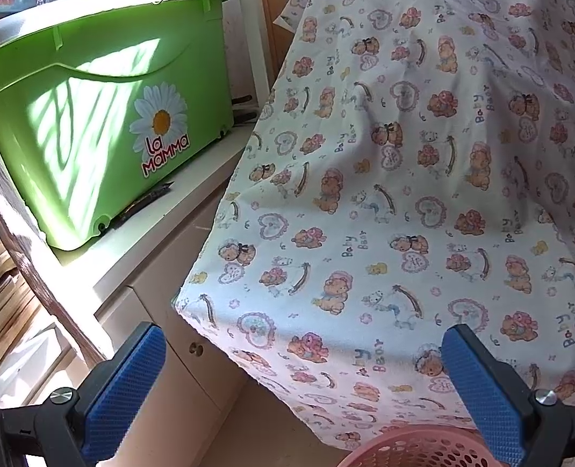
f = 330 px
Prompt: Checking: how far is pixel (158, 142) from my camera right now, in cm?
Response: 41.8

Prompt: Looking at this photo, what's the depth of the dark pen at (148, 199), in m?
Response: 0.411

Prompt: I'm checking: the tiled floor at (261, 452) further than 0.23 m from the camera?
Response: Yes.

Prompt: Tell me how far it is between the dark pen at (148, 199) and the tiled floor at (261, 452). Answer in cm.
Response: 48.9

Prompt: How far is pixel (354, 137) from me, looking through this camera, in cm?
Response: 34.9

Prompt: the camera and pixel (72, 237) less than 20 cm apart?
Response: No.

